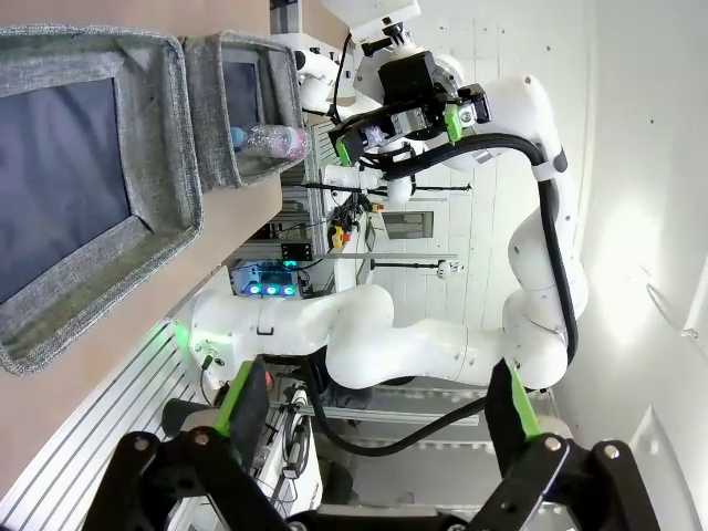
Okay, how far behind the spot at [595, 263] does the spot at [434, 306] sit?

2.4 feet

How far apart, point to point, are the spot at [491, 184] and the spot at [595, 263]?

3.4 feet

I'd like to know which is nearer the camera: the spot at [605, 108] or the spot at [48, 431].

the spot at [48, 431]

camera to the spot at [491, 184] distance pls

9.7 feet

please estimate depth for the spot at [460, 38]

8.6 feet

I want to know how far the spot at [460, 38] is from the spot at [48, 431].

10.7 feet

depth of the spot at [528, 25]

8.1 feet

